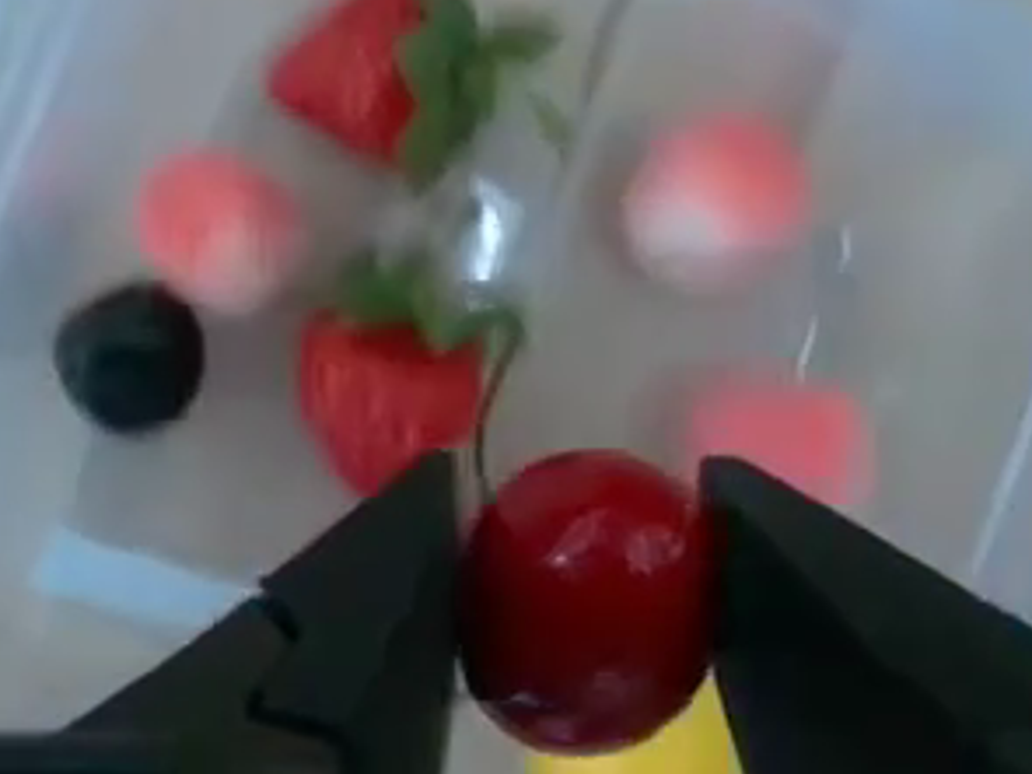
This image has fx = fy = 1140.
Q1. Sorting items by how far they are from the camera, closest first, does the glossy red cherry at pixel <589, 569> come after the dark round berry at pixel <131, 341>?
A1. No.

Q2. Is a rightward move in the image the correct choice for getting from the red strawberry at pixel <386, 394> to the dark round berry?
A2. No.

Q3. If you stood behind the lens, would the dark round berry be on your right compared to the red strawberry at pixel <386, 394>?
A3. No.

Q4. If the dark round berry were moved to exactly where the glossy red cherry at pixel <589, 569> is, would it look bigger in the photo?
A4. Yes.

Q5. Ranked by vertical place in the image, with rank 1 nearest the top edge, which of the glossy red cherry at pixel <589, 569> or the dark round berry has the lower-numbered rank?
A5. The dark round berry.

